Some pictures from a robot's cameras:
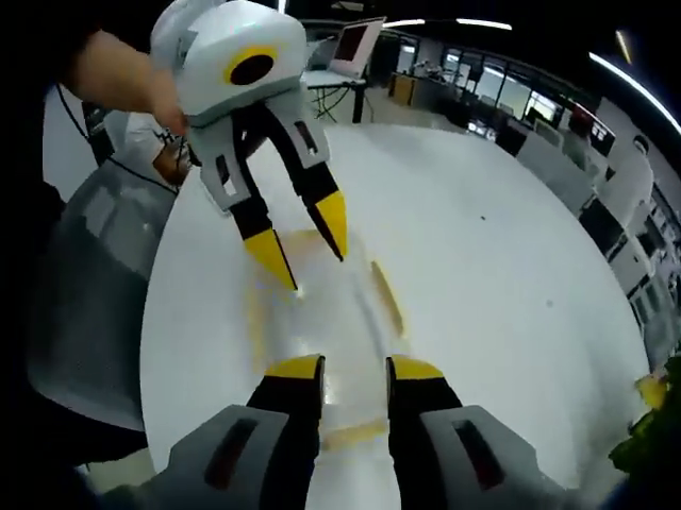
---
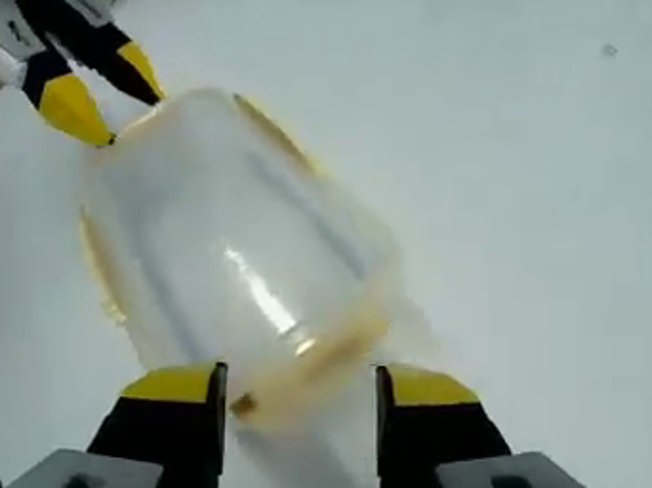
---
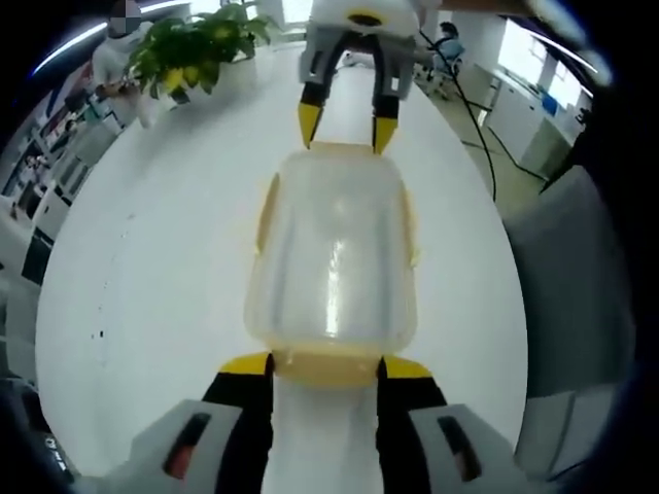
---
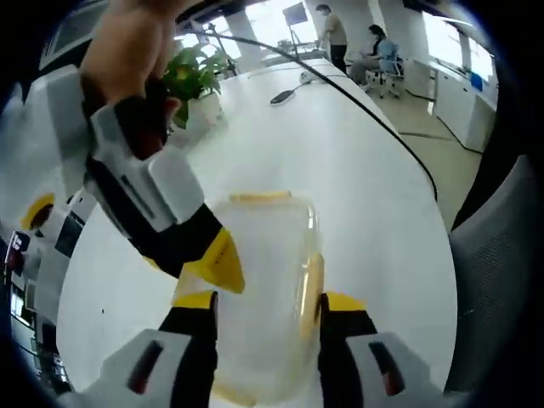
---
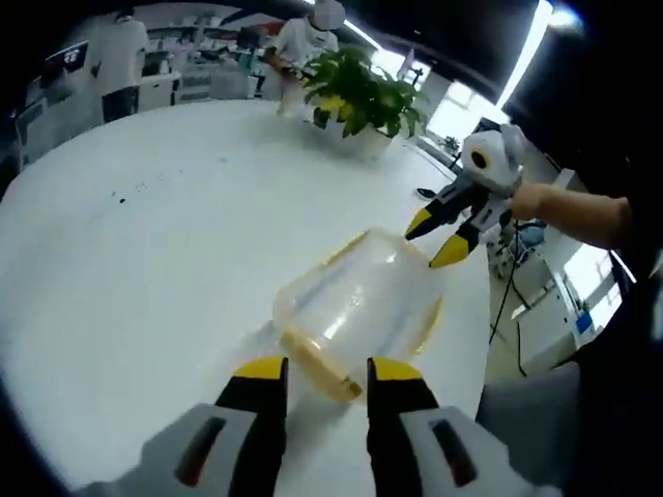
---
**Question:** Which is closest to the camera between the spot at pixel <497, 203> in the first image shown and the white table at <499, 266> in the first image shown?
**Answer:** The white table at <499, 266> in the first image shown.

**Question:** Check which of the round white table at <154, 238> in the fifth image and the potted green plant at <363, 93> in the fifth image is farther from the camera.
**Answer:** The potted green plant.

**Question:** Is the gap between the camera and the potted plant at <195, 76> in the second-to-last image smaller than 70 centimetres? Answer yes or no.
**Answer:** Yes.

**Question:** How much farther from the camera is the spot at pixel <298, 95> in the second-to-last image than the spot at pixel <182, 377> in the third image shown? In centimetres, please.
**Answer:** 34.1 centimetres.

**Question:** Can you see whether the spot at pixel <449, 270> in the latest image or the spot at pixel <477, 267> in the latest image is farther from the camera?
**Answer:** The spot at pixel <477, 267> in the latest image.

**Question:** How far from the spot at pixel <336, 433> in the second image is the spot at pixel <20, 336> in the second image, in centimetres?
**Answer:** 24.6 centimetres.

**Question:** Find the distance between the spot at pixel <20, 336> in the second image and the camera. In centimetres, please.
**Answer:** 24.3 centimetres.

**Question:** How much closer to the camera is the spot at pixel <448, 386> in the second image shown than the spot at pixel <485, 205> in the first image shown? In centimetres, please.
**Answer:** 30.8 centimetres.

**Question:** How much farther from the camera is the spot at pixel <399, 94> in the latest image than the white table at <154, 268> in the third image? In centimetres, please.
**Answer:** 20.2 centimetres.

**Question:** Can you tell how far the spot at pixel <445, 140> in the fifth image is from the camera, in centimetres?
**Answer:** 345.4 centimetres.

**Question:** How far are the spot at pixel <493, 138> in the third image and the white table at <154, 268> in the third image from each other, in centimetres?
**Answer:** 323.5 centimetres.

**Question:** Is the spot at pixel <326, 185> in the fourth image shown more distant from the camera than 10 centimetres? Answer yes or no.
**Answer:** Yes.

